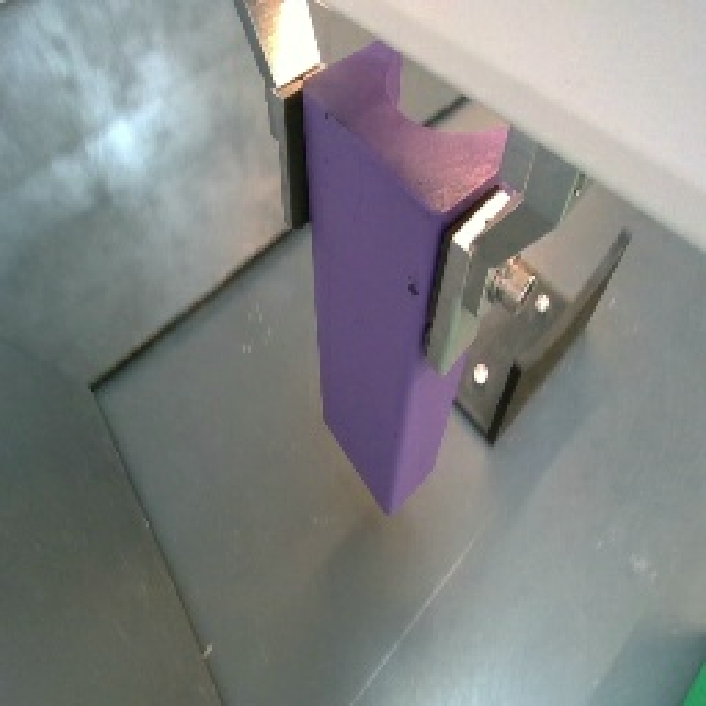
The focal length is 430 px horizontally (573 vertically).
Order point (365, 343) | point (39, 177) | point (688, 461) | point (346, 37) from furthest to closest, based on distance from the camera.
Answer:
1. point (346, 37)
2. point (39, 177)
3. point (688, 461)
4. point (365, 343)

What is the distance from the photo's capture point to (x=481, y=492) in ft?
0.949

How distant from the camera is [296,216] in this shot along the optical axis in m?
0.159

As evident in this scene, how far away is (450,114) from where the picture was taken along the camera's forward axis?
1.550 ft

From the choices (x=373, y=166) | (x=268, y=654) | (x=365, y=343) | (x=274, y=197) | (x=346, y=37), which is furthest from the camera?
(x=346, y=37)

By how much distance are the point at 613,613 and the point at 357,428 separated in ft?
0.591

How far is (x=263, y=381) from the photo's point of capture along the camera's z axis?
1.097ft

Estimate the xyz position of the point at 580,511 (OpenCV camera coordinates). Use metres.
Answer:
(0.154, 0.076, 0.280)

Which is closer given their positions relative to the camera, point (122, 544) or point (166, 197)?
point (122, 544)

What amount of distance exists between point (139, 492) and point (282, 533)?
105mm

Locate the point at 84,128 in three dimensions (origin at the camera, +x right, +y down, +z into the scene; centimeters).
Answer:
(-19.7, -12.9, 32.3)

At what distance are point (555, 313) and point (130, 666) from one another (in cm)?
33.5

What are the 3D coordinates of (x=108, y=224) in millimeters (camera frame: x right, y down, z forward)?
(-182, -76, 330)

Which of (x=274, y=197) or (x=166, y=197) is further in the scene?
(x=274, y=197)

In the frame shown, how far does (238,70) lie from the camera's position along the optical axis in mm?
369

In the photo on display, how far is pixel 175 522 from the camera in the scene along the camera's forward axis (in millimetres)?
289

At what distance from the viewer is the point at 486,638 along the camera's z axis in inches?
9.89

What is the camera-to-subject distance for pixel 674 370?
0.323 metres

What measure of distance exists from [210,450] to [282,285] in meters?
0.124

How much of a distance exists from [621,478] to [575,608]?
3.08 inches

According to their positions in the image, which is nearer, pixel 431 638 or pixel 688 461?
pixel 431 638

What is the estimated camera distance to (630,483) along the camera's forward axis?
0.941ft

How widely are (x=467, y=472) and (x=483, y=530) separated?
0.101 ft
